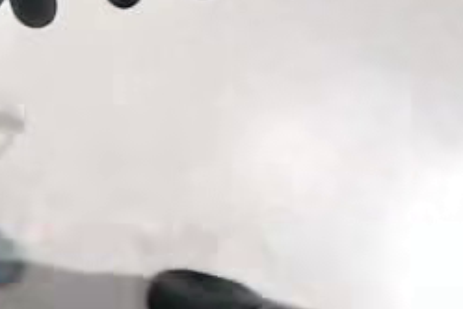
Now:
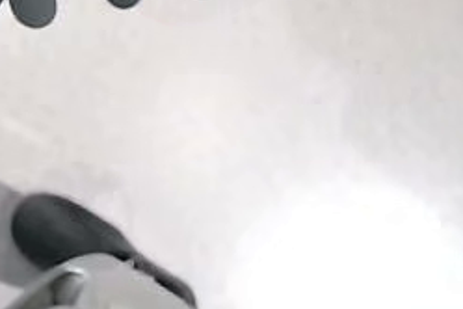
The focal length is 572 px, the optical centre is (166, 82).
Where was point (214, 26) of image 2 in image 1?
[262, 72]
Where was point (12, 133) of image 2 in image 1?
[120, 221]
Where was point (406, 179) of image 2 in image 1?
out of view
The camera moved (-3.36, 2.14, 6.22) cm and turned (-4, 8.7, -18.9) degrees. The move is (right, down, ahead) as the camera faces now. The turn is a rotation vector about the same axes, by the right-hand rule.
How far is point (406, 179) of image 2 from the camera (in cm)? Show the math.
In image 1: out of view, so can't triangulate
Estimated depth ≈ 58.1 cm
